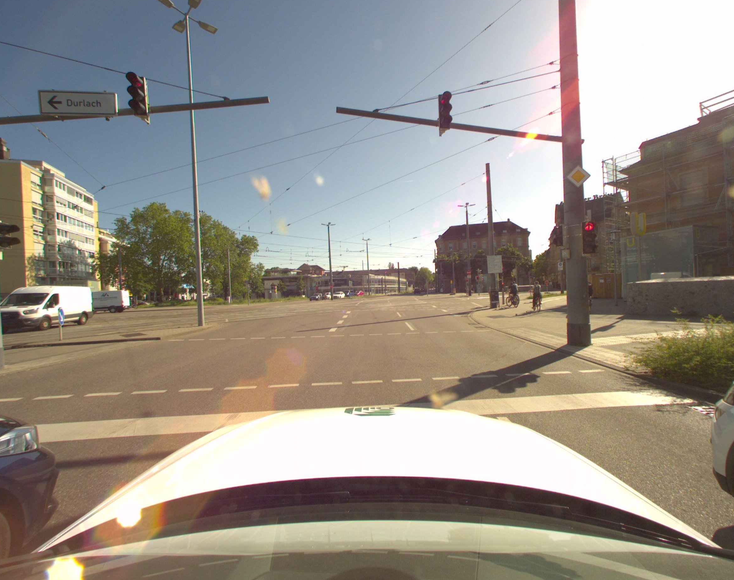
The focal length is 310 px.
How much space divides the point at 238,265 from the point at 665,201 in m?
73.4

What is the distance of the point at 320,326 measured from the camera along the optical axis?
1417cm

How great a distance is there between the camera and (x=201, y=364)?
6.68 metres

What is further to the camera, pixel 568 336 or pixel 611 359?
pixel 568 336

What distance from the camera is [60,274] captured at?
51.4 m

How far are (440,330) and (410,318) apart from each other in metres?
4.98

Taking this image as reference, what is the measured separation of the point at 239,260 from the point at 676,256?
69059 mm

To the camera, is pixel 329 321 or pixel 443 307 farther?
pixel 443 307

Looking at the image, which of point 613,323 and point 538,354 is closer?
point 538,354

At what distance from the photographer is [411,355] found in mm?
7279

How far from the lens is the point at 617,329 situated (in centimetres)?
966

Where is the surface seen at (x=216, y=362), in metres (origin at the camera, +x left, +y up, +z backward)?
(3.42, -1.63, -6.93)

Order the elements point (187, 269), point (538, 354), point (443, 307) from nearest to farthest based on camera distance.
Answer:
point (538, 354) < point (443, 307) < point (187, 269)

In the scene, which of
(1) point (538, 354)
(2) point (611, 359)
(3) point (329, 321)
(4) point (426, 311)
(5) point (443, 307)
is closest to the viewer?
(2) point (611, 359)

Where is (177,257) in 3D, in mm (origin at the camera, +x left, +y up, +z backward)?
(35371, 6046, -56683)

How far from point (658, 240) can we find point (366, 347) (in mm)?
20490

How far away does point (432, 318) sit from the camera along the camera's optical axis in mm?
16749

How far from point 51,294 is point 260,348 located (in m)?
17.1

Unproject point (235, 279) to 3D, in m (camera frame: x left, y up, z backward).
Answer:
(30.67, 2.43, -70.88)

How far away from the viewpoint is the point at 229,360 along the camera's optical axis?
7.15 m

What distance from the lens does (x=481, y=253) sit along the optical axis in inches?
3098

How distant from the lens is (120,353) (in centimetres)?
824

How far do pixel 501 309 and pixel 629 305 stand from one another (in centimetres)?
728
